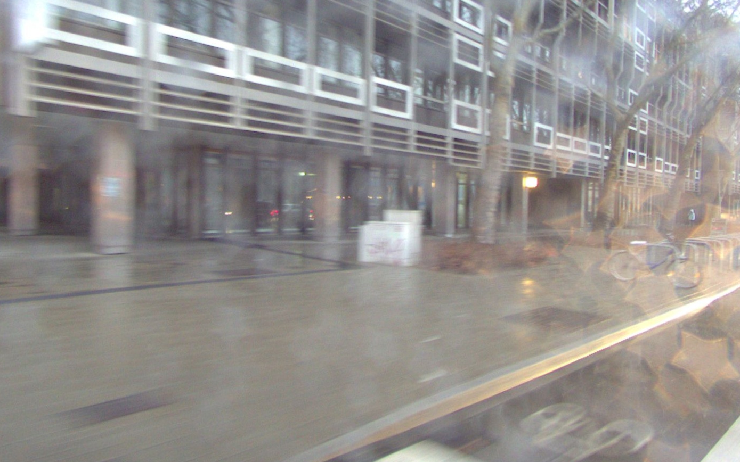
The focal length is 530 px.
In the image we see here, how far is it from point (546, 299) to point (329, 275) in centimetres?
385

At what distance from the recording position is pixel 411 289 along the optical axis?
358 inches

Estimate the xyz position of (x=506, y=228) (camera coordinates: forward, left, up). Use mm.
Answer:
(30361, -7556, 138)

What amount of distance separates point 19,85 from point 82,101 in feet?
3.91

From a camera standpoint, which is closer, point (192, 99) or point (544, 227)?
point (192, 99)

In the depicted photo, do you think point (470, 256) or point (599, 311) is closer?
point (599, 311)

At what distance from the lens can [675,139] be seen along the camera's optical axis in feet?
155

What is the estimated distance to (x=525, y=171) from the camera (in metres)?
29.8

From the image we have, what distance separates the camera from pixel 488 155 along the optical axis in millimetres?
15065

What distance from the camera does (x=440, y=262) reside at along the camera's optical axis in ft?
41.0

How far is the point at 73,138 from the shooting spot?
15826 millimetres

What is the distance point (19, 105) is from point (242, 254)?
584cm

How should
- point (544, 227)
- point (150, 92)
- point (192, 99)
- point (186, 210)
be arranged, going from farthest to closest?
point (544, 227) → point (186, 210) → point (192, 99) → point (150, 92)

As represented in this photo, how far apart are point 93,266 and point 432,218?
1928 cm

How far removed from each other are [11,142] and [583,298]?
1819 cm

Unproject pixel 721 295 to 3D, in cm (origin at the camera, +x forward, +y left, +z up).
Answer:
(1089, -673, -118)

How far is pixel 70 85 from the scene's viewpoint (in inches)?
398

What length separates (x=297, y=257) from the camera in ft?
42.8

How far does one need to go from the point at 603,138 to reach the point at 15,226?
104 ft

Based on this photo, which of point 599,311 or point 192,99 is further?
point 192,99

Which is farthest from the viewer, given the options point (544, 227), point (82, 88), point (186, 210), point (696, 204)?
point (696, 204)

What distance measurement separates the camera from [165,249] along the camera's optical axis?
534 inches

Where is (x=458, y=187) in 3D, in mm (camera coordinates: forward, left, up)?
(29164, -4783, 2310)
